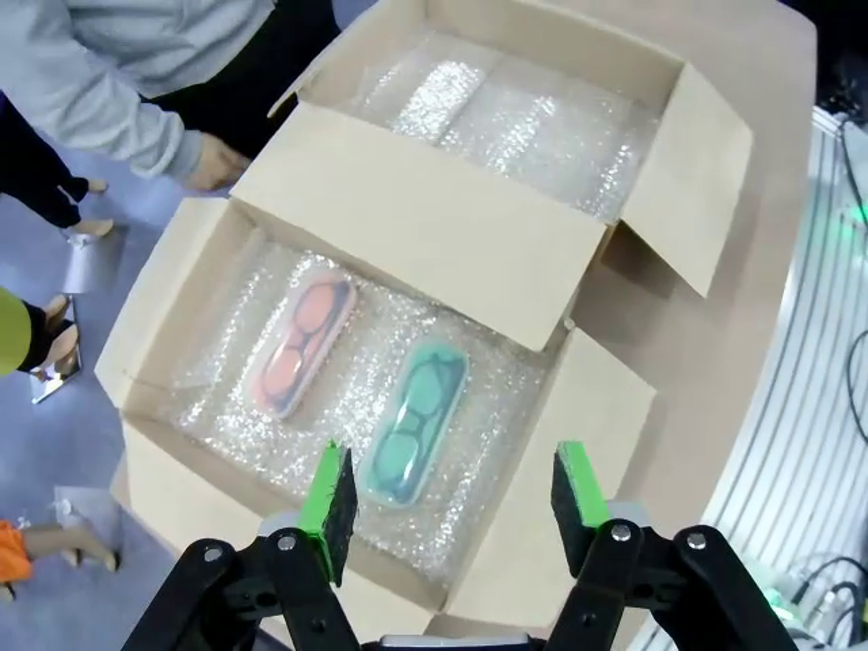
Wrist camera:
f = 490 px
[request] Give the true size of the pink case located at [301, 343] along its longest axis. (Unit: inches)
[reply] 6.4
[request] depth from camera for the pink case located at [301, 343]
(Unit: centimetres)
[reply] 50.9
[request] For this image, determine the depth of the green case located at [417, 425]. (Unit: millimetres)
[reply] 457
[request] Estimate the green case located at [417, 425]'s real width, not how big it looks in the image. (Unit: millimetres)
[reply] 55
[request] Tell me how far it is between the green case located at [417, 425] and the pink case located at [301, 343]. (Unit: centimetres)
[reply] 15.4
